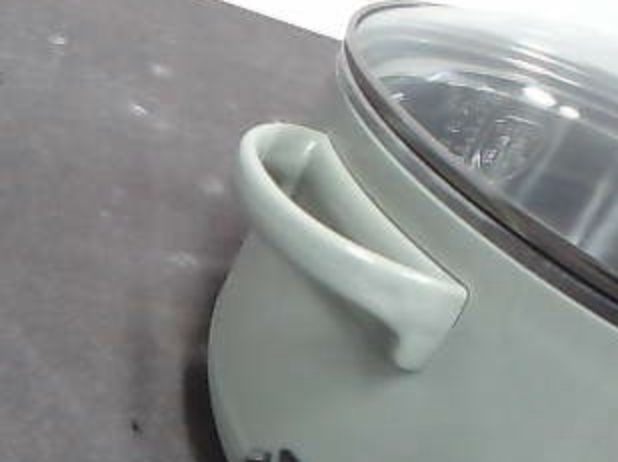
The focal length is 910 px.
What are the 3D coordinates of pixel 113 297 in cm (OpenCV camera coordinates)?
(-7.8, 2.6, 35.7)

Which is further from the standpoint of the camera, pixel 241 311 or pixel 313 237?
pixel 241 311

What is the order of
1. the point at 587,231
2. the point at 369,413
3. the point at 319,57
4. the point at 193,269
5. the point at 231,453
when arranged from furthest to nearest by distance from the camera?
1. the point at 319,57
2. the point at 193,269
3. the point at 587,231
4. the point at 231,453
5. the point at 369,413

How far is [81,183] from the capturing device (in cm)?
42.4

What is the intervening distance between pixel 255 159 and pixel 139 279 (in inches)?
6.81

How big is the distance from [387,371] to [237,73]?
0.444 metres

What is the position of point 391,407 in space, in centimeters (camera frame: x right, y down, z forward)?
(2.0, 4.3, 22.0)

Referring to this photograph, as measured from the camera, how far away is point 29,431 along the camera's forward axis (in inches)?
11.01

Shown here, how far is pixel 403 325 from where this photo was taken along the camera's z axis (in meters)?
0.205

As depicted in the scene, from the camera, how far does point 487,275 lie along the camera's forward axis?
0.663 feet

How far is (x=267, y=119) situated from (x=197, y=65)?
7.2 cm

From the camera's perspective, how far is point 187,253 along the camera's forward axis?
16.01 inches

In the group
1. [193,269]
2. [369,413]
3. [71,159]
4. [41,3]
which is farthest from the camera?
[41,3]

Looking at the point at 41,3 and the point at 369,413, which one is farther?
the point at 41,3

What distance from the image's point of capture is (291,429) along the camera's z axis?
24.7cm

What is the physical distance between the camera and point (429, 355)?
21.0 cm

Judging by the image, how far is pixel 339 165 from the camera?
0.236 metres

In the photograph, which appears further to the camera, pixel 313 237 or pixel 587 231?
pixel 587 231

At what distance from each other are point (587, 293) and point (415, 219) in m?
0.043

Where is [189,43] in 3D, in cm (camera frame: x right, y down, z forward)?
(-8.5, -13.2, 64.9)

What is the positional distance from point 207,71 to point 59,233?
0.261 metres

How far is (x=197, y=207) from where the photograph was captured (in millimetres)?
446

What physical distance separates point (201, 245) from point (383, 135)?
20.3 centimetres
